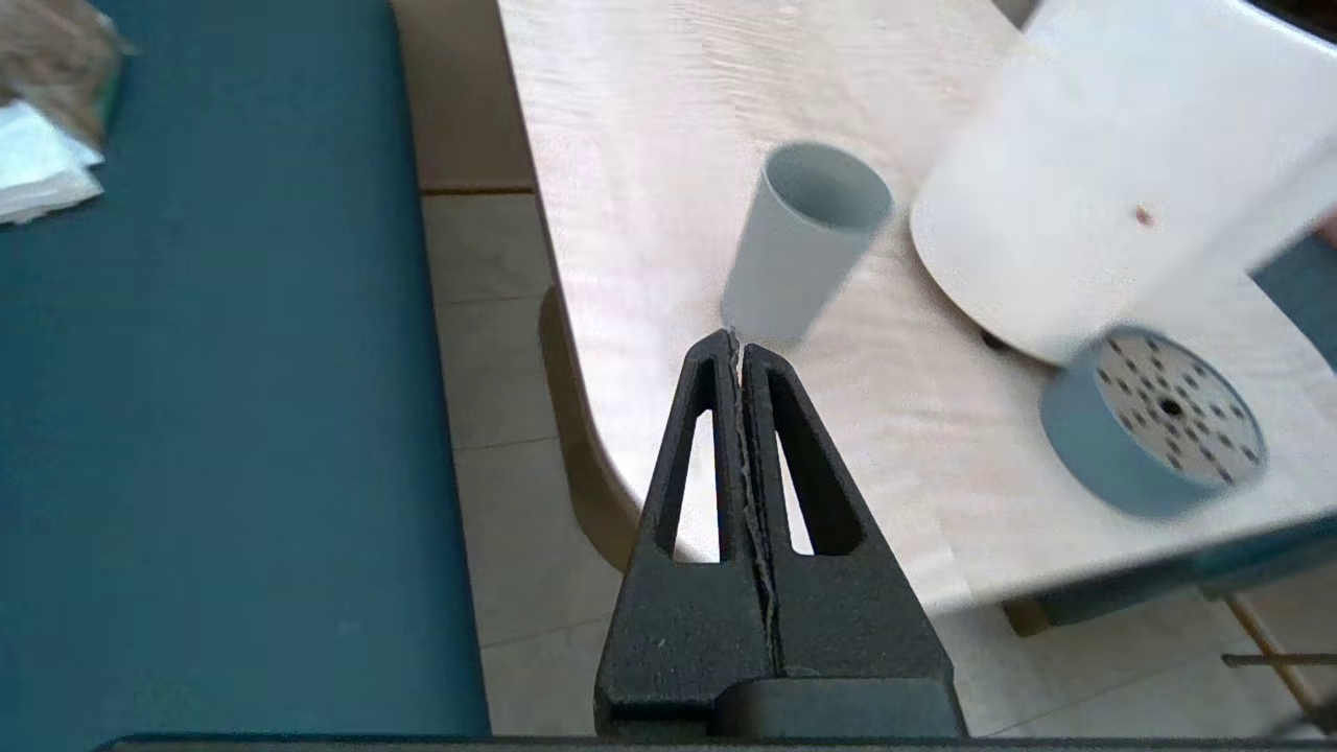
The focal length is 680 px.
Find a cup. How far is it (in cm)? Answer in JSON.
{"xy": [799, 245], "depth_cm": 36.3}
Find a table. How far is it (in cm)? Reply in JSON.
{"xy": [648, 135], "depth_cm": 55.4}
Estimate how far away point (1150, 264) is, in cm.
40.1
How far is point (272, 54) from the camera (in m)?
0.986
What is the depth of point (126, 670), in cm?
52.1
